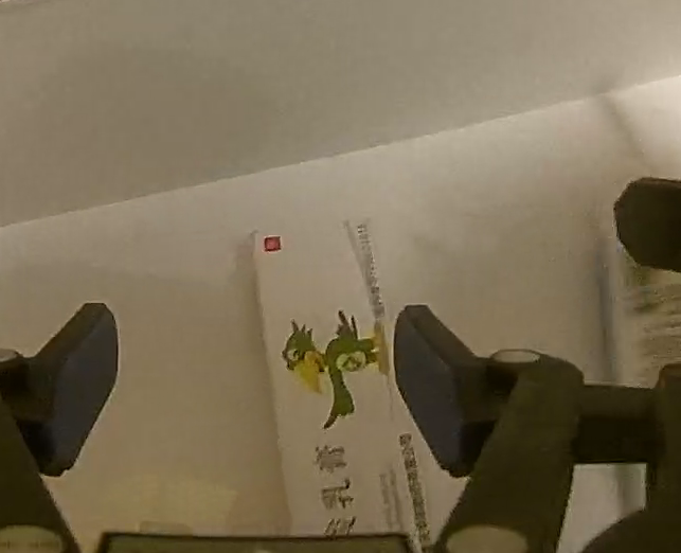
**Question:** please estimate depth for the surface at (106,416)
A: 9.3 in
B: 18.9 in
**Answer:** A

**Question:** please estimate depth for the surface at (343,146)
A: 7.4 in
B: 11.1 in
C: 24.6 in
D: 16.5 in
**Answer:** B

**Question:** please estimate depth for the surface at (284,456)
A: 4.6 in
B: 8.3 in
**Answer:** B

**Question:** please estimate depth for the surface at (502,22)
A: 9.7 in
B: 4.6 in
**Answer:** A

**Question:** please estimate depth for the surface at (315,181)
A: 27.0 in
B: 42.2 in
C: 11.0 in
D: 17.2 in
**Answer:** C

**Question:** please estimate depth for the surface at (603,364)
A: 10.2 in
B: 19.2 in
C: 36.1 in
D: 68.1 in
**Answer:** A

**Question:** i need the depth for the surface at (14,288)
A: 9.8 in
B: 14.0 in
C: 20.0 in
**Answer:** A

